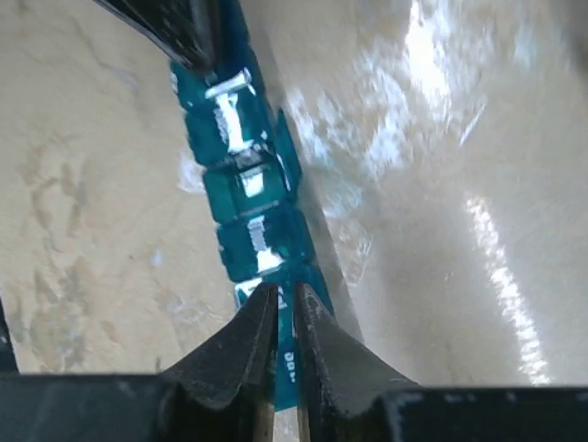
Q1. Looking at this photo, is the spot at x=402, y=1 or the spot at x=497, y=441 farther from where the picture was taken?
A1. the spot at x=402, y=1

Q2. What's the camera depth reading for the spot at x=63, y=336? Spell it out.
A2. twenty-eight centimetres

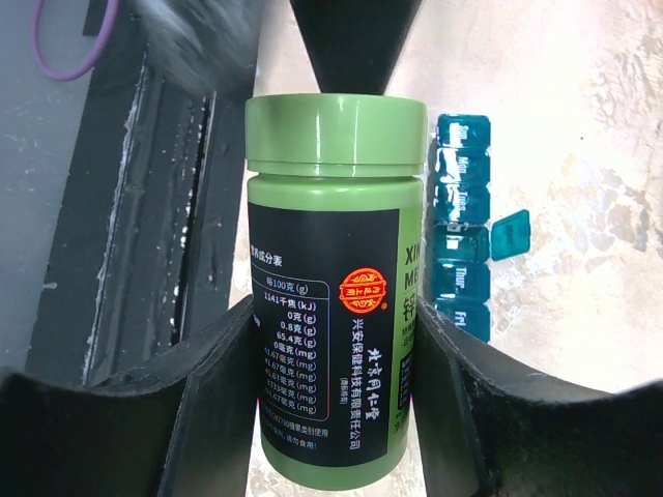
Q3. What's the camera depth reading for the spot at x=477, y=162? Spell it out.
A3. thirty centimetres

